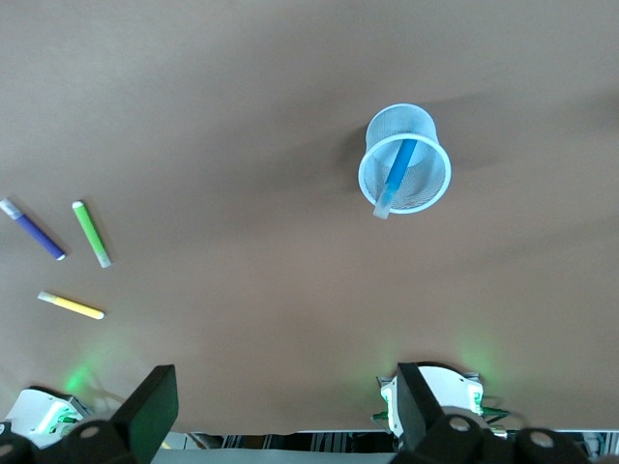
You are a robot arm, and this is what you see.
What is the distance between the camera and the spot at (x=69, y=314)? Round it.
80cm
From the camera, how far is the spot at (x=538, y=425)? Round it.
75cm
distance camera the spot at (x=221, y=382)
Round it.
86cm
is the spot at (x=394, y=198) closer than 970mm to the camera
yes
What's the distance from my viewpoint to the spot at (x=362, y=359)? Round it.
72cm
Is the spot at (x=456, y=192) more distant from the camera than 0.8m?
no
